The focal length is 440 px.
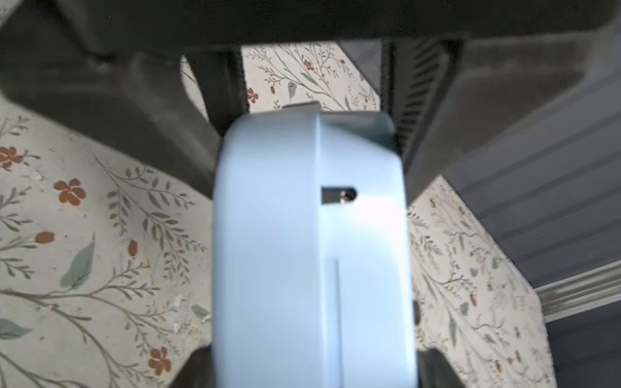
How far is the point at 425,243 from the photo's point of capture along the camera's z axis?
567 mm

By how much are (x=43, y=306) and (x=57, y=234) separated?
0.036m

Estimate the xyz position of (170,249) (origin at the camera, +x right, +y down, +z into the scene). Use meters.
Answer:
(-0.092, 0.032, 0.301)

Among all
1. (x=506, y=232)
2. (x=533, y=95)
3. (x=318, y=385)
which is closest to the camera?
(x=533, y=95)

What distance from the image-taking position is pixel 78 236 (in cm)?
26.0

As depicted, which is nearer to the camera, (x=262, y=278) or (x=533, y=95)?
(x=533, y=95)

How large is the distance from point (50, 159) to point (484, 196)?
618mm

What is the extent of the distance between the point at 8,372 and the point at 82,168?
0.107m

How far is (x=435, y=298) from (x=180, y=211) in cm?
33.6

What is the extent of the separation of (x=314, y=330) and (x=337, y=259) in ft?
0.041

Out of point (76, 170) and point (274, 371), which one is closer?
point (274, 371)

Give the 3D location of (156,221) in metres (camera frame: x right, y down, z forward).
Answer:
(-0.102, 0.015, 0.301)

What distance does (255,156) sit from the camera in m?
0.089

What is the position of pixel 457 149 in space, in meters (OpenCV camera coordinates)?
(0.026, -0.008, 0.075)

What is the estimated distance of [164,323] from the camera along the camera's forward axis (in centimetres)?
28.1

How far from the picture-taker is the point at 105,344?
0.830ft

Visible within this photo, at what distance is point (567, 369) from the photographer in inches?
28.82

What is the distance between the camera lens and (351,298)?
86mm

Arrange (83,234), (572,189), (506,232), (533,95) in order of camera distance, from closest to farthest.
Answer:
(533,95) < (83,234) < (572,189) < (506,232)

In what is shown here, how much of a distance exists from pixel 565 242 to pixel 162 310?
65.9 cm

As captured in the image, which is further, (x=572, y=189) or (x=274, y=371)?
(x=572, y=189)

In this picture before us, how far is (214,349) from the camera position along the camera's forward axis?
0.089m

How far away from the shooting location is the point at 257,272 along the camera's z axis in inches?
3.41
